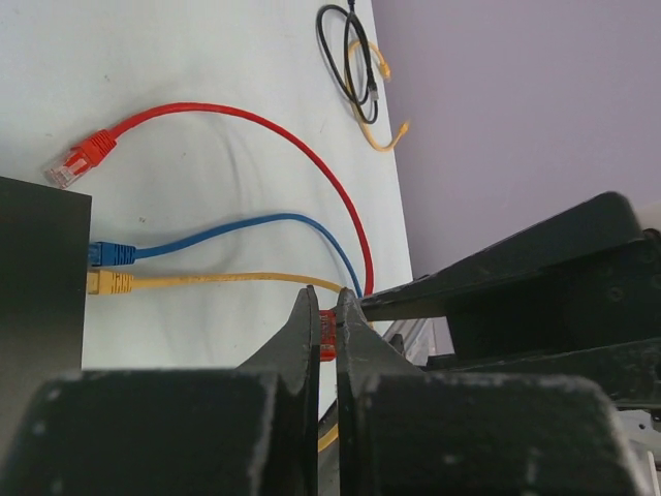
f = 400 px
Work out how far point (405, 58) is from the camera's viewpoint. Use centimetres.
Looks like 71.3 centimetres.
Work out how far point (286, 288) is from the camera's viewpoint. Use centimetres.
Looks like 38.9 centimetres.
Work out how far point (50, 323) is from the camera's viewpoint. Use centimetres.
Looks like 18.2 centimetres.
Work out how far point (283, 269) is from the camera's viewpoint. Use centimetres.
Looks like 38.8 centimetres.
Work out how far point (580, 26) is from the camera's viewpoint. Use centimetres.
Looks like 60.3 centimetres.
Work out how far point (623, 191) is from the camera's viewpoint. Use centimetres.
Looks like 63.6 centimetres.
